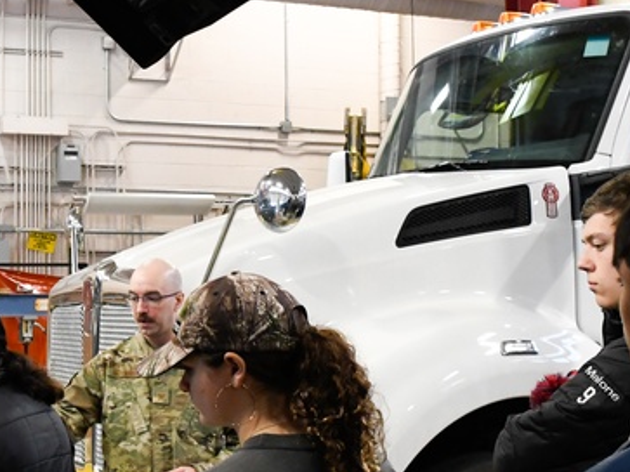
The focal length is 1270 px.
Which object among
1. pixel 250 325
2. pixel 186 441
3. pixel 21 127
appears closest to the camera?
pixel 250 325

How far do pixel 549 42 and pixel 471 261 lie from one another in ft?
3.83

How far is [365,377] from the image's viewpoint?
2.51 meters

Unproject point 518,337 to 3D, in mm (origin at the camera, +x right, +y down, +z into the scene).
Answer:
(785, 394, 4938)

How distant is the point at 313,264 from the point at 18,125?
9.01 m

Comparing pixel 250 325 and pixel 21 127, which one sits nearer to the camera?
pixel 250 325

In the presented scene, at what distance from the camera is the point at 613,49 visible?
5527 millimetres

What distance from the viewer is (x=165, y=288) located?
4.86m

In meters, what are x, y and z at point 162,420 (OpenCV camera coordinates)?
(-0.55, 0.67, 4.58)

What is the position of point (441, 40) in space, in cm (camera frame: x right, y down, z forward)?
(149, -229, 1514)

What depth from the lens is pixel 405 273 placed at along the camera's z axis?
5.14 metres

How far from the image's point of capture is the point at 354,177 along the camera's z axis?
7494 mm

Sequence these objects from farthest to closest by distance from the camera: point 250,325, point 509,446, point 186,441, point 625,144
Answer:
point 625,144
point 186,441
point 509,446
point 250,325

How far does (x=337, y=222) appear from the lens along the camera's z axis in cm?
512

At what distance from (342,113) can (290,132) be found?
2.97 ft

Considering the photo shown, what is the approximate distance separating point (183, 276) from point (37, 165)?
8.90 meters

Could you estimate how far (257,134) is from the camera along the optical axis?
14414 millimetres

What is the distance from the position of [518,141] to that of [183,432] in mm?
2070

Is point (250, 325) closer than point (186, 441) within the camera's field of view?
Yes

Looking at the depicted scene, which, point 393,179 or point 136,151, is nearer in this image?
point 393,179

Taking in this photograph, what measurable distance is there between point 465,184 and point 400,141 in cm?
93

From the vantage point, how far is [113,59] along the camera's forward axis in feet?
45.9

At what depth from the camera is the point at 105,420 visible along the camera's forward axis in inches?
187
